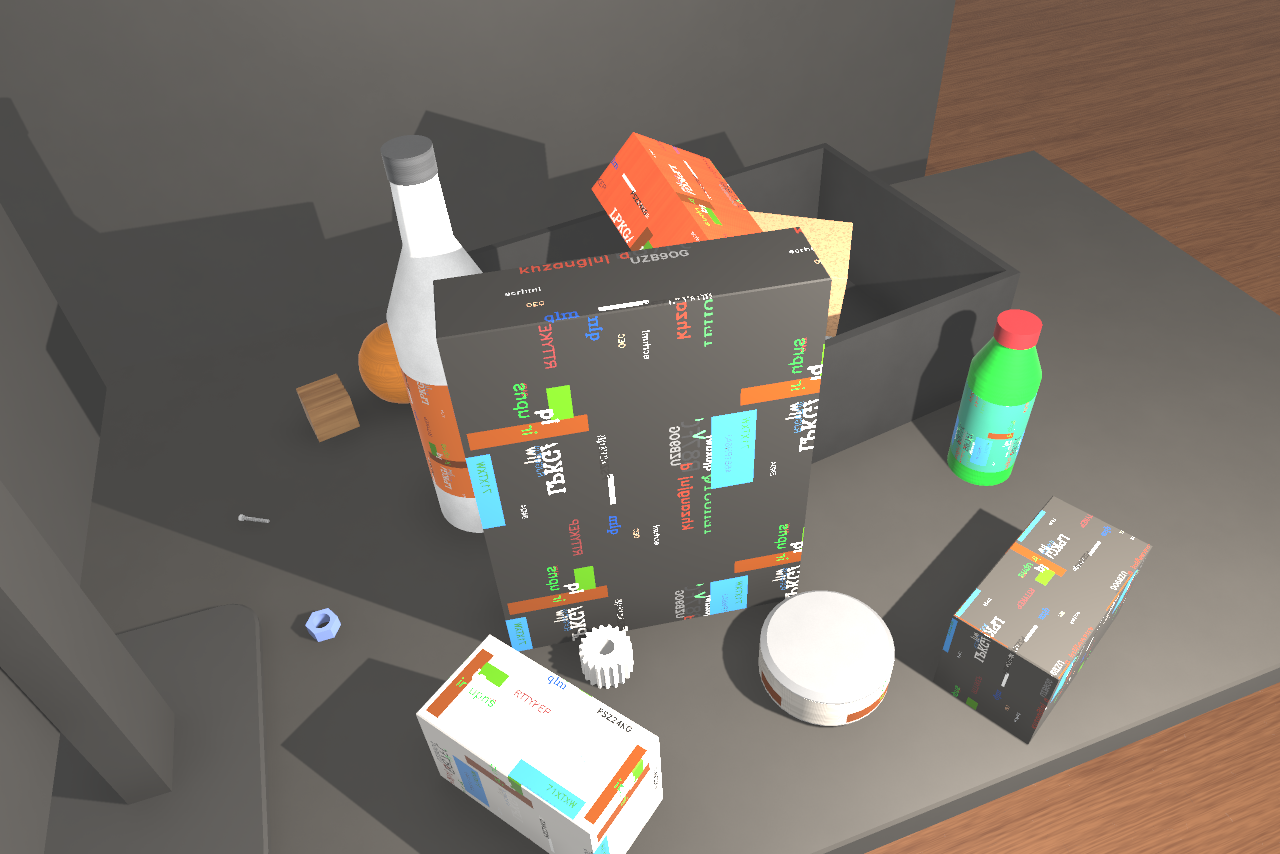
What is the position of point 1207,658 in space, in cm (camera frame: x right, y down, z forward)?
(37.3, 15.2, 61.6)

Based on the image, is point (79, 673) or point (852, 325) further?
point (852, 325)

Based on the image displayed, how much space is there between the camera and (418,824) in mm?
560

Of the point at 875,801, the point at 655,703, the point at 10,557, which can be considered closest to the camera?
the point at 10,557

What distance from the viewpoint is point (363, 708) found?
0.618 metres

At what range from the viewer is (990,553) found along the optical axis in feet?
2.253

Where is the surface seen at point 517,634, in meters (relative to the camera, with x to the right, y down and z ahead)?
(-0.082, 0.140, 0.630)

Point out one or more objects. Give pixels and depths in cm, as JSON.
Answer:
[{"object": "cube", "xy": [328, 407], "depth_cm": 79.1}]

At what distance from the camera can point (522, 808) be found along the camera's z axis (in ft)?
1.704

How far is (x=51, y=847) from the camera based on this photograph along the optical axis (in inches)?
21.64

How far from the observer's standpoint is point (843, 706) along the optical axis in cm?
57.3

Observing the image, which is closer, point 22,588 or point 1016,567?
point 22,588

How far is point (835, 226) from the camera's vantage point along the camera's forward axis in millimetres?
799

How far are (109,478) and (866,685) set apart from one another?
0.633 meters

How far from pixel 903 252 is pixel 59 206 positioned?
2.842ft

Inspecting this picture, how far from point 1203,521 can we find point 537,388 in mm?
526

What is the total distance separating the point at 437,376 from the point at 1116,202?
2.036 meters

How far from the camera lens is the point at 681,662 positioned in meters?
0.632
